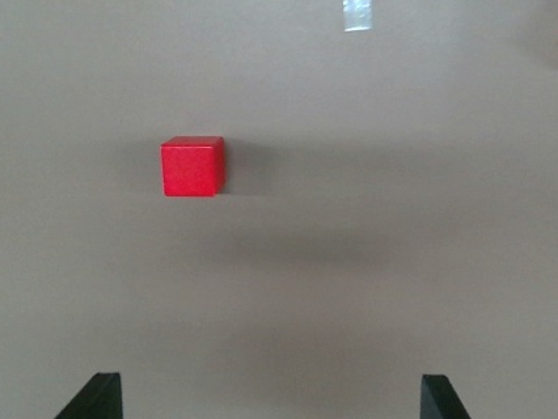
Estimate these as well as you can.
In camera coordinates, the spot at [502, 279] has a depth of 52.7 cm.
The straight-line distance between the spot at [257, 1] and the spot at [449, 18] is 18.0 cm.
Seen from the camera, of the spot at [449, 18] and the spot at [270, 343] the further one is the spot at [270, 343].
The spot at [510, 189] lies at roughly 49.9 cm from the camera.
The camera depth at the spot at [257, 1] is 46.8 cm.
